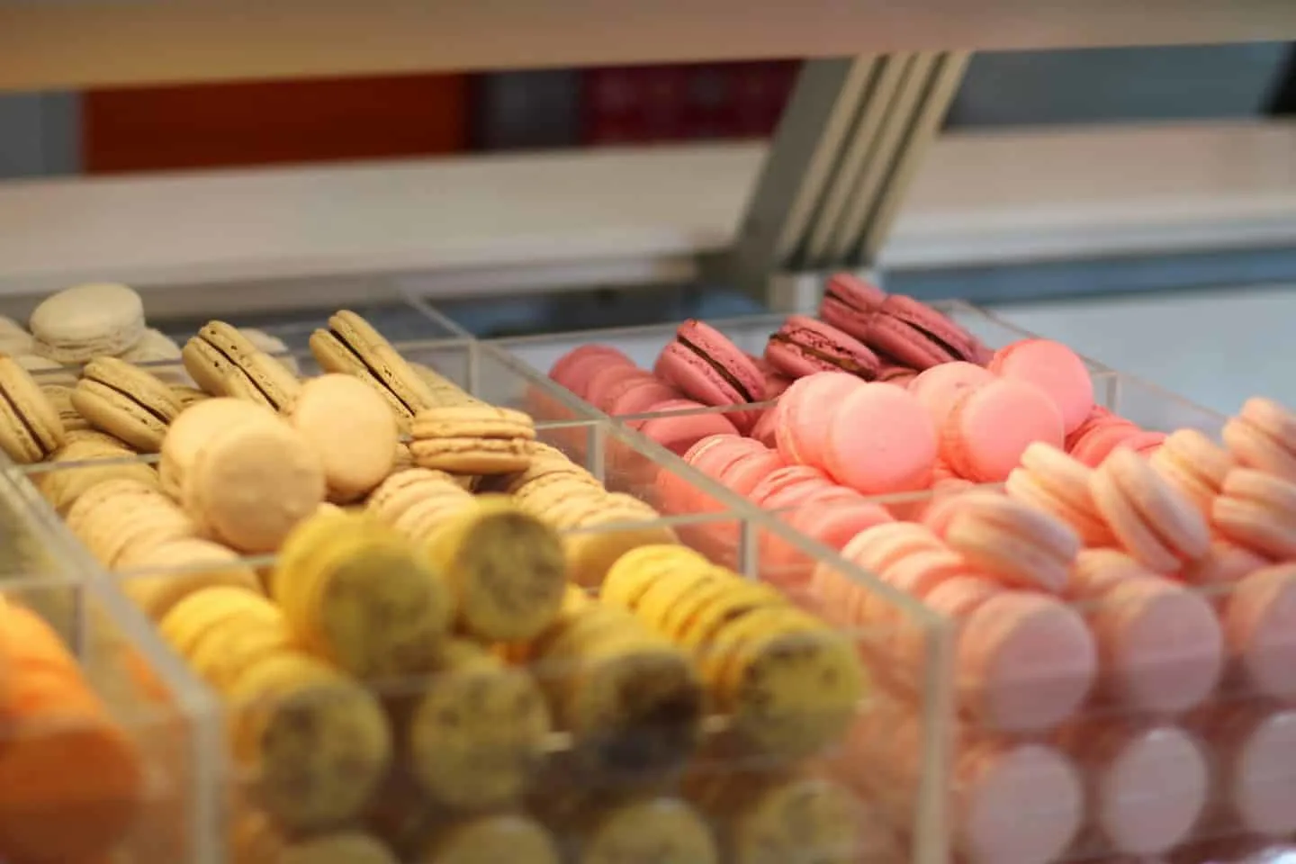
What distance is the pale pink macaron @ x=1147, y=634 from the camera at (mm)? Reply in plain English.
Answer:
821 millimetres from the camera.
What distance is the macaron @ x=253, y=485 from the camera at (mm)? Reply in plain English.
Answer:
842 millimetres from the camera.
What distance is the speckled yellow macaron @ x=362, y=595 from the camera at (mm)? Reply in plain English.
Answer:
742 millimetres from the camera.
What distance is the macaron shell @ x=1025, y=662 from the camera at (mm)? Reply in plain English.
Answer:
806 millimetres from the camera.
What distance is the beige macaron @ x=180, y=572 from the camera at (mm)? Reply in plain English.
Answer:
804 millimetres from the camera.
What distance is the spot at x=118, y=320 from the camera at (mm)? Reply in plain English.
Answer:
1041 millimetres from the camera.
So how far away from us is the spot at x=493, y=634 in this picture (mm)? Reply in plain English.
Answer:
About 764 millimetres from the camera.
For this image, determine the depth of the spot at x=771, y=222. Answer in mm. Reply in plain English.
Answer:
The depth is 1257 millimetres.
